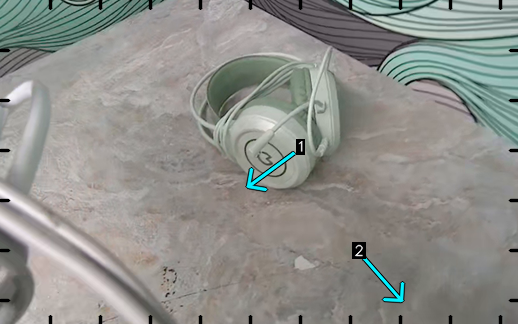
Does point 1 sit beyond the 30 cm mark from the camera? Yes
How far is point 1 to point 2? Approximately 19.8 cm
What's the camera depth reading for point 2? Approximately 38.8 cm
